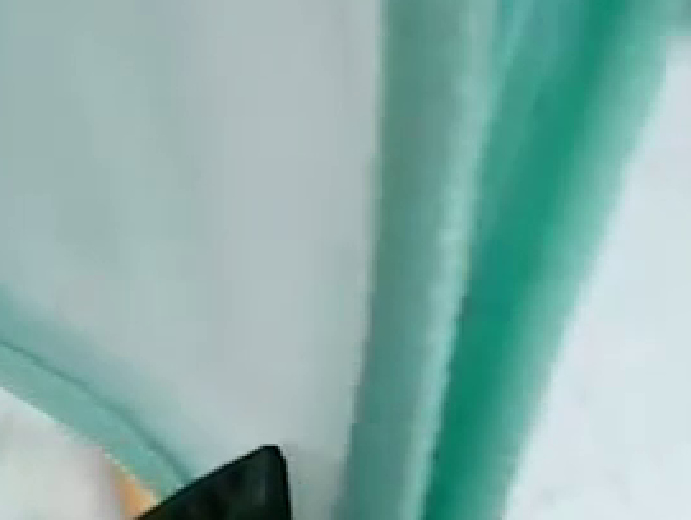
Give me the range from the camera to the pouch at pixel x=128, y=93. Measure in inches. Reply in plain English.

The estimated depth of the pouch at pixel x=128, y=93 from the camera is 10.2 in.

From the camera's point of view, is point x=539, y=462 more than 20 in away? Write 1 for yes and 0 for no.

0

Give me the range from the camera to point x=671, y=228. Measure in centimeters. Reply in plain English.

The range from the camera to point x=671, y=228 is 36.4 cm.

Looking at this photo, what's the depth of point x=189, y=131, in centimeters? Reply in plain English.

Point x=189, y=131 lies at roughly 25.7 cm from the camera.

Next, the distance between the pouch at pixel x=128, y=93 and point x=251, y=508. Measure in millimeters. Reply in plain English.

distance from the pouch at pixel x=128, y=93 to point x=251, y=508 is roughly 155 mm

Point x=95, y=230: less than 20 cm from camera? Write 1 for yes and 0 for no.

0

